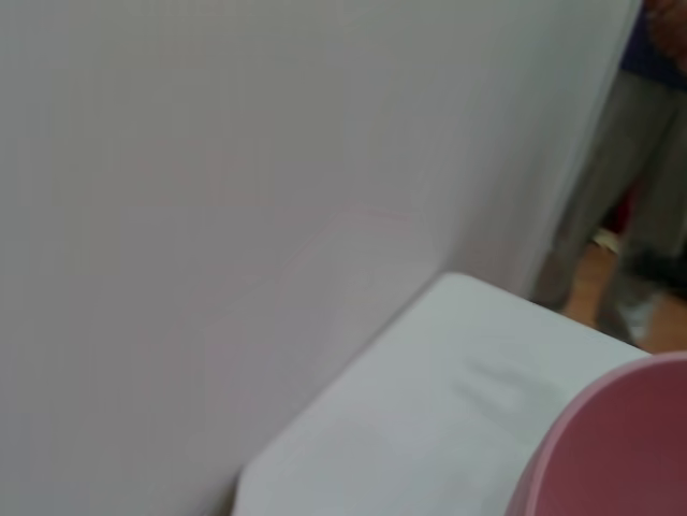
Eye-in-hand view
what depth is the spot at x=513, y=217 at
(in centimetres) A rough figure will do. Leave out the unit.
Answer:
94
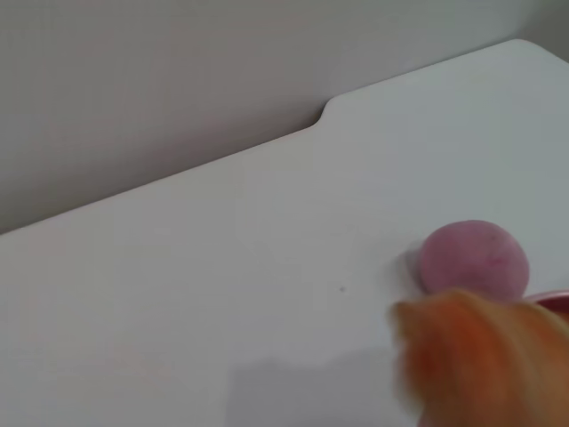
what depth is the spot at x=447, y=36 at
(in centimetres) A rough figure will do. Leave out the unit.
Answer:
58
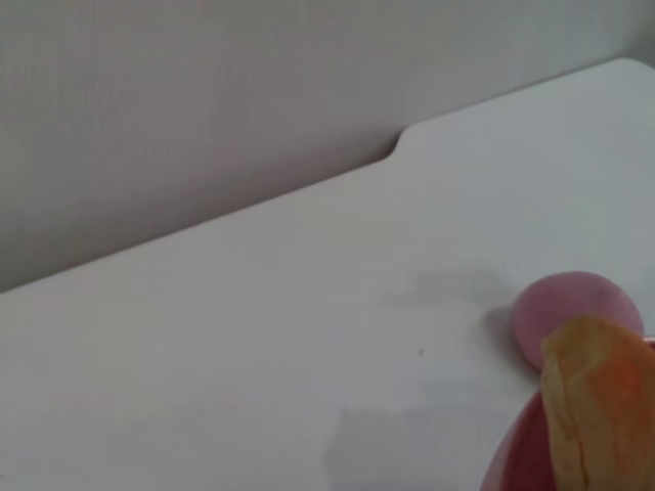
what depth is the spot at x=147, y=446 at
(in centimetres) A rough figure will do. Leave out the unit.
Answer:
26
